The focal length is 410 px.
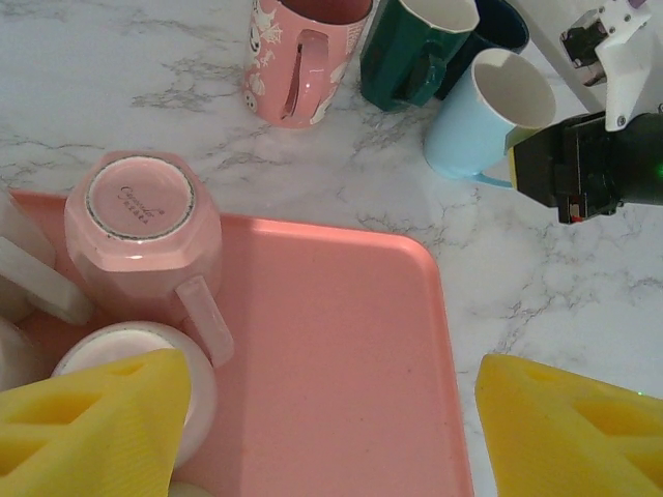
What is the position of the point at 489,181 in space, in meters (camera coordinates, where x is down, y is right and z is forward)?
(-0.068, 0.166, 0.421)

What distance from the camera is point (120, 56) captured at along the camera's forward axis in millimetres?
358

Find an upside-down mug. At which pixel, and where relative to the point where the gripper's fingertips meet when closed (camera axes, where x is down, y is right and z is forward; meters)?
(140, 223), offset (-0.040, -0.088, 0.089)

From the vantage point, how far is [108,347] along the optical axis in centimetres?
16.6

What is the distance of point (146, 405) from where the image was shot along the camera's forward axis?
75 mm

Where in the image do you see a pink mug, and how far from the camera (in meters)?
(300, 52), 0.293 meters

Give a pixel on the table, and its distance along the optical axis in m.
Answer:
[311,155], 0.374 m

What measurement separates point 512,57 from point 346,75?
0.539 feet

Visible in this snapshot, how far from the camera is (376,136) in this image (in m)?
0.41

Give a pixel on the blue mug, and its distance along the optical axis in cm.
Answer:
[487,114], 33.4 cm

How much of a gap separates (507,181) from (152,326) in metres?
0.38

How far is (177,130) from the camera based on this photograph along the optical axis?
1.124 feet

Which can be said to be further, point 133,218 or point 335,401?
point 335,401

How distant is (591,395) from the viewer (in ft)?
0.23

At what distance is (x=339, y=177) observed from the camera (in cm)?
37.3

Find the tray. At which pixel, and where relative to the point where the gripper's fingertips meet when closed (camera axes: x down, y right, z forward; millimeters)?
(342, 311), offset (20, 9, 220)

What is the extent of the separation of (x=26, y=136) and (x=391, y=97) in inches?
12.20

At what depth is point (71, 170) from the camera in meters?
0.30

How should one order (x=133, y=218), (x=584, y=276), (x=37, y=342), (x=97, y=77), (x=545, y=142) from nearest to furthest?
(x=133, y=218), (x=37, y=342), (x=545, y=142), (x=97, y=77), (x=584, y=276)

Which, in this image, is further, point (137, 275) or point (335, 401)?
point (335, 401)

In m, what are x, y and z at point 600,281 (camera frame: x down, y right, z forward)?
(0.036, 0.282, 0.420)

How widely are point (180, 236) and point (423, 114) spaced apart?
341mm
